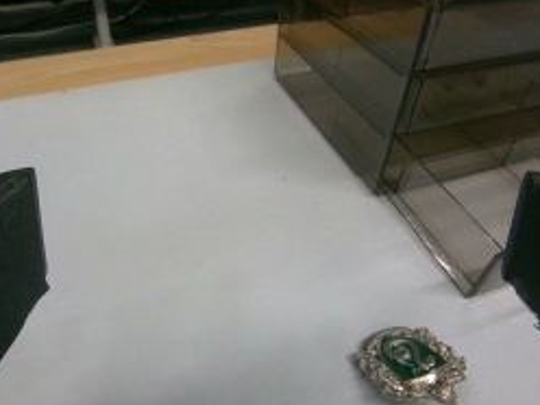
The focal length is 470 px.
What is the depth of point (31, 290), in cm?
8.3
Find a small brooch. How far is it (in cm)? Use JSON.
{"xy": [412, 366], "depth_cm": 17.0}
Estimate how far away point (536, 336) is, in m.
0.191
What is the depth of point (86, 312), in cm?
19.5
